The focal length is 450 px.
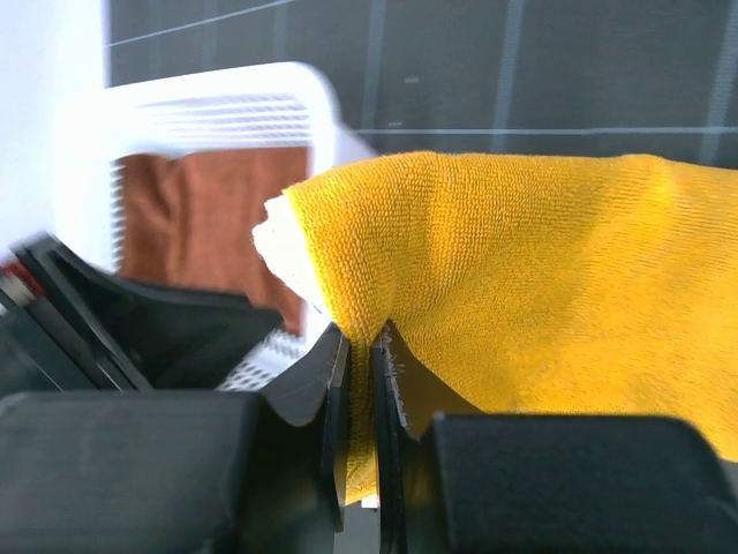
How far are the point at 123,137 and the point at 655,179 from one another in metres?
0.454

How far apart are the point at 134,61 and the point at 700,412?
62.2 cm

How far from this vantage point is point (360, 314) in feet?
0.371

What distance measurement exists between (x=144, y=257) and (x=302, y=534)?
0.450m

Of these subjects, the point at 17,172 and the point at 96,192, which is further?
the point at 17,172

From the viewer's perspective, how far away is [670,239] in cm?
16.2

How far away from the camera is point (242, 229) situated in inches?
15.79

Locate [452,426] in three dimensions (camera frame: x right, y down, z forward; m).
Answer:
(0.006, 0.012, 0.035)

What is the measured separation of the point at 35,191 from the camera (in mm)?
581

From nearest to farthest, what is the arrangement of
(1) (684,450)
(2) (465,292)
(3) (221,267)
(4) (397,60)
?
(1) (684,450) < (2) (465,292) < (4) (397,60) < (3) (221,267)

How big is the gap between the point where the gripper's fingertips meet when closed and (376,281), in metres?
0.038

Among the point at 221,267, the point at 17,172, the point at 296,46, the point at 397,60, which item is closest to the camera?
the point at 397,60

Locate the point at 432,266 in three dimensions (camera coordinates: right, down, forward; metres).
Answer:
(0.018, -0.003, 0.133)

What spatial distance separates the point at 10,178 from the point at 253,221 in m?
0.393

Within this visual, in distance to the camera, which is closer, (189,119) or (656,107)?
(656,107)

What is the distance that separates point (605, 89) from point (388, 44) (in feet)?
0.504

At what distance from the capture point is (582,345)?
0.174 m

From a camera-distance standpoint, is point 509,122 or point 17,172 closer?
point 509,122

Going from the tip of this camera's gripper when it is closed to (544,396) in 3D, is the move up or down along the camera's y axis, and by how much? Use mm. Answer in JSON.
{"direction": "down", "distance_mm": 28}

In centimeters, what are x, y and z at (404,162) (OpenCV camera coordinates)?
(0.9, -3.2, 12.6)

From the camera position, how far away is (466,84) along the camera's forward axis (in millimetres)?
289

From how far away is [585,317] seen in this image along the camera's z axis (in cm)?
16.9

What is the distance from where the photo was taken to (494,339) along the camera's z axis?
0.521ft

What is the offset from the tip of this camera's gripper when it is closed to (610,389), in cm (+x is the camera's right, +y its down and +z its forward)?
(9.8, 2.7, 2.9)

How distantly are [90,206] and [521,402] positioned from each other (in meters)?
0.448

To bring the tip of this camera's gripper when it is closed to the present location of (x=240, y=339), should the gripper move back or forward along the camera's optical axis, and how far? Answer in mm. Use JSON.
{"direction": "forward", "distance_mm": 92}

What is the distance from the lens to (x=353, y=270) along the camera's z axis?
0.365 feet
